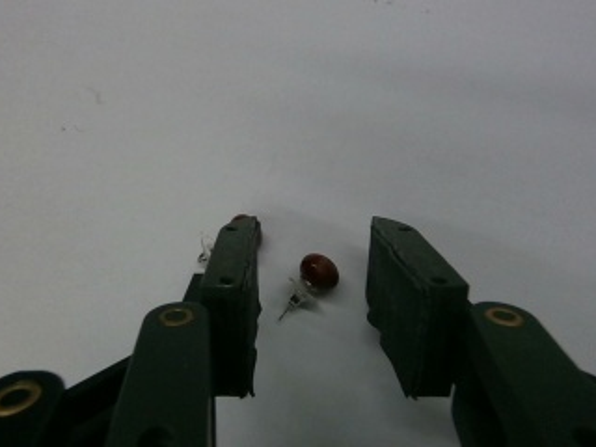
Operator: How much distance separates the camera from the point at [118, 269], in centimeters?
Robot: 12.4 centimeters
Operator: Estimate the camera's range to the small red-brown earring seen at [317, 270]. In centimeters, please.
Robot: 11.3 centimeters
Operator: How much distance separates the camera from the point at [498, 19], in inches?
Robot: 5.9 inches
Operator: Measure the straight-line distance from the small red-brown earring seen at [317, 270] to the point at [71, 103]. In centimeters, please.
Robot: 11.7 centimeters
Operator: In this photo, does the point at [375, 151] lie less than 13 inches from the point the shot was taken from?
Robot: Yes
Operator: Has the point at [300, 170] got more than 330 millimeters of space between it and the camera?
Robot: No
